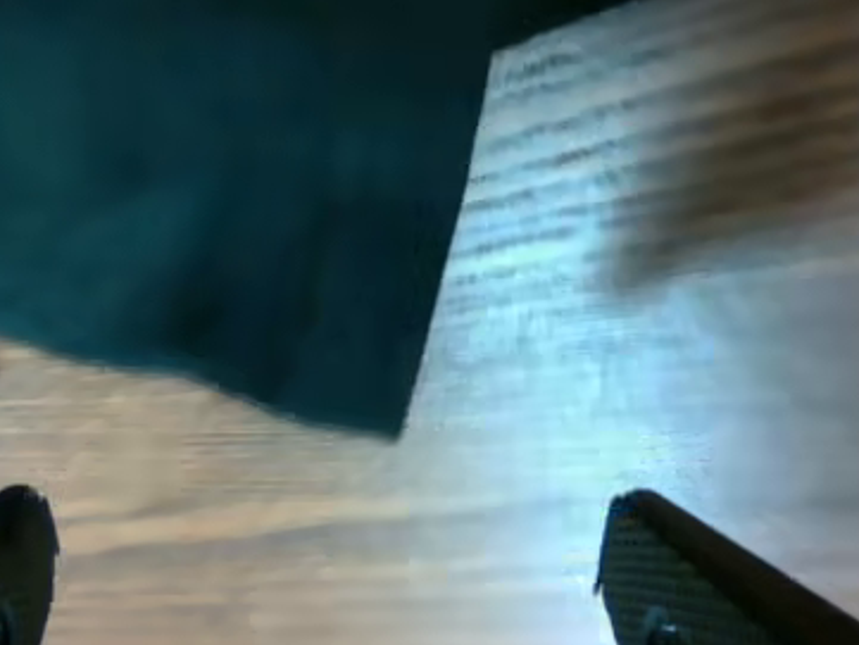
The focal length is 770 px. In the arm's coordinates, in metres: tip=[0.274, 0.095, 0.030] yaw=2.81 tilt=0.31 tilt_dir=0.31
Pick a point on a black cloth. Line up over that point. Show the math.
Black cloth: pixel (29, 79)
Spot straight below the gripper: (386, 328)
Gap right in the picture ≈ -0.057 m
Gap up in the picture ≈ 0.036 m
Picture right, in the arm's axes = (cos(yaw), sin(yaw)) = (cos(2.81), sin(2.81)) = (-0.946, 0.326)
Picture up, in the arm's axes = (-sin(yaw), cos(yaw)) = (-0.326, -0.946)
Move = gap right · picture right + gap up · picture up = -0.057 · (-0.946, 0.326) + 0.036 · (-0.326, -0.946) = (0.042, -0.053) m
Target = tip + move = (0.274, 0.095) + (0.042, -0.053) = (0.316, 0.042) m
Length of the move = √(0.042² + (-0.053)²) = 0.068 m
Lined up before the move (within 0.02 m)? 0.068 ≥ 0.02, so no
